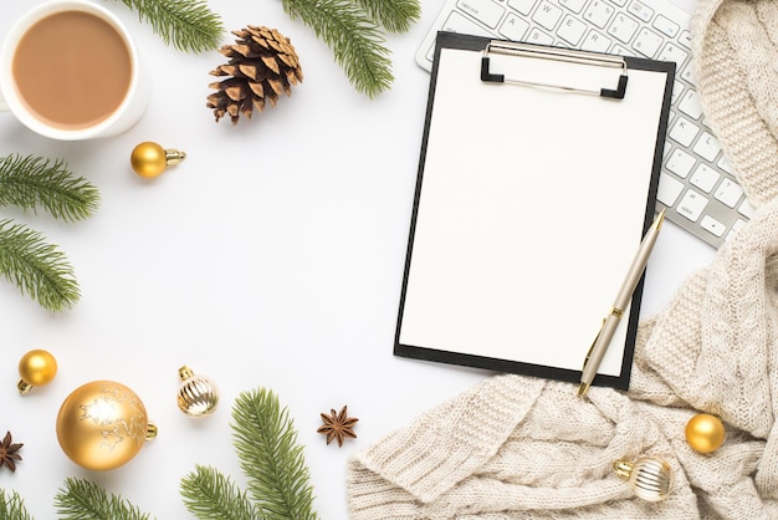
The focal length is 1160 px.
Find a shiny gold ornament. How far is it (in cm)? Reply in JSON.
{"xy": [103, 426], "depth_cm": 75.8}
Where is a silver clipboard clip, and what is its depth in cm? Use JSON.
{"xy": [553, 56], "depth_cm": 79.6}
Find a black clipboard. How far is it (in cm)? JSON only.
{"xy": [531, 207], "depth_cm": 79.9}
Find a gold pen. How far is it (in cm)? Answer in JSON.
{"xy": [618, 306], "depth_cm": 78.4}
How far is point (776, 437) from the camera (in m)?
0.780
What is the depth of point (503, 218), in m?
0.801
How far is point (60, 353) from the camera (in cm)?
82.0
